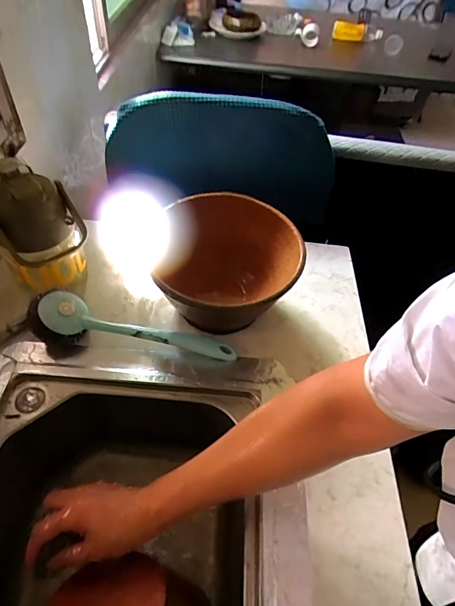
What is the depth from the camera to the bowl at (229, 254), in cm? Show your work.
Edge pixels: (152, 270), (303, 270)
Physical span across the view ≈ 21.4 cm
Span in the image = 303 - 152 = 151 px
Focal length ≈ 390 px
Distance = focal length · physical span / span in the image = 390 · 21.4 / 151 = 55.3 cm
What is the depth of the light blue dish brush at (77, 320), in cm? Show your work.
Edge pixels: (39, 299), (233, 361)
Physical span across the view ≈ 27.5 cm
Span in the image = √((233 - 39)² + (361 - 299)²) = 204 px
Distance = focal length · physical span / span in the image = 390 · 27.5 / 204 = 52.6 cm
